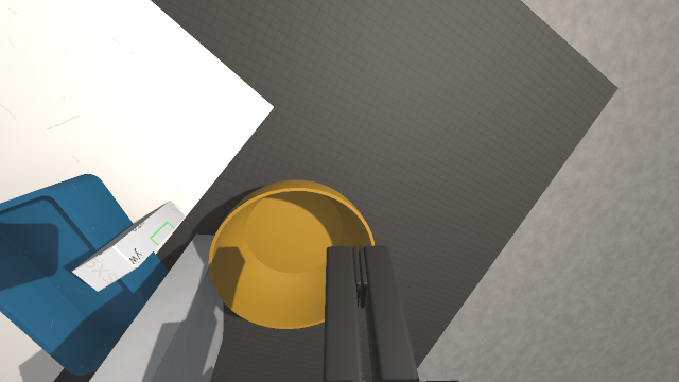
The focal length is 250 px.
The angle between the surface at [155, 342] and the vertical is 0°.
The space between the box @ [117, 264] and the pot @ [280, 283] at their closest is 4.1 centimetres.
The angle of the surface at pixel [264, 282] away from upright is 26°.
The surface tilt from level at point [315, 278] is 59°.
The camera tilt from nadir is 21°.
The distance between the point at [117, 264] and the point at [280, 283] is 15.9 centimetres.
